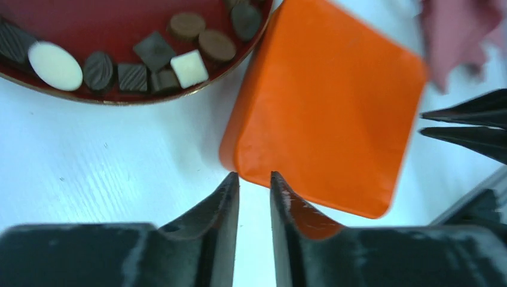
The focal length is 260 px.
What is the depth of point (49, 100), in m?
0.21
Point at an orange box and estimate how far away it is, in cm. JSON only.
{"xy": [324, 112], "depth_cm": 24.5}
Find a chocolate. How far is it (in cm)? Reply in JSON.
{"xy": [153, 50], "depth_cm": 22.5}
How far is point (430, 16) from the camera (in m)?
0.35
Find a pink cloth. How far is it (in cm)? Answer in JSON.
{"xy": [460, 22], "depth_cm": 35.9}
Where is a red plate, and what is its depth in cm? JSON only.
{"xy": [88, 26], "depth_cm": 22.0}
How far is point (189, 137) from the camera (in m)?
0.26
